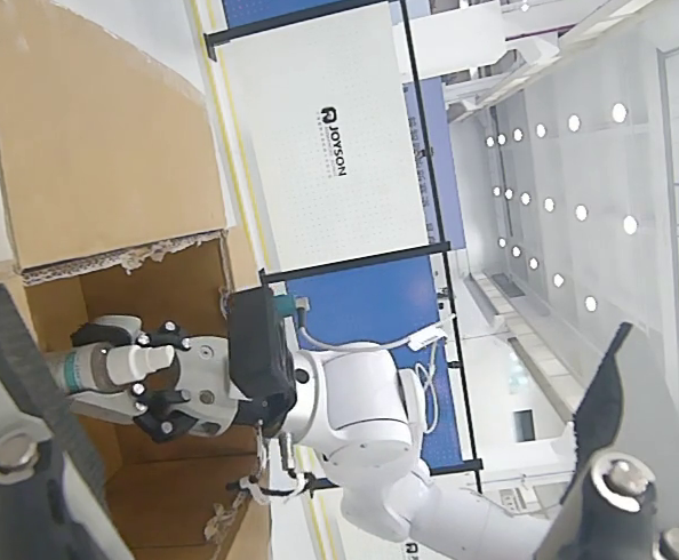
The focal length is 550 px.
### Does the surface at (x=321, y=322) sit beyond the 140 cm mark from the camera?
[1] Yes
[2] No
[1]

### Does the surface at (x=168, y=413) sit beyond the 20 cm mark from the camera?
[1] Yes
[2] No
[1]

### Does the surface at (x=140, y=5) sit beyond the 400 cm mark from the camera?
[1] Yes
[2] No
[2]

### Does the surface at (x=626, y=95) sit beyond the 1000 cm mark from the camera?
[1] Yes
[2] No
[2]

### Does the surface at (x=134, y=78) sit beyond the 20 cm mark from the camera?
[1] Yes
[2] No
[1]

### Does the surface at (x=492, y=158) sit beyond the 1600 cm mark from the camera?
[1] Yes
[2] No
[2]

